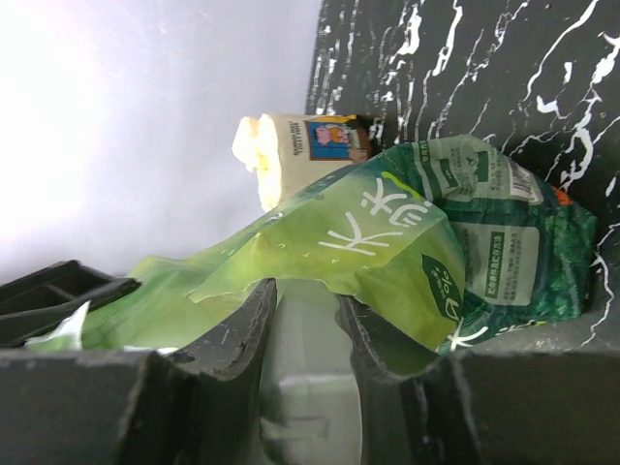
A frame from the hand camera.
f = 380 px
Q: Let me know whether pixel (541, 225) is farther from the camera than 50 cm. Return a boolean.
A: false
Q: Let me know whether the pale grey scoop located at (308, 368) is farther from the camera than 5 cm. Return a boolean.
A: true
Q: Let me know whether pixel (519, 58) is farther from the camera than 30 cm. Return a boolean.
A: false
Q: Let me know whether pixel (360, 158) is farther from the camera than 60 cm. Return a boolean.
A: false
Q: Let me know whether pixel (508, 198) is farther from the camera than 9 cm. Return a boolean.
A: true
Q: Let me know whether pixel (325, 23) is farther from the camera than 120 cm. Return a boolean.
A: false
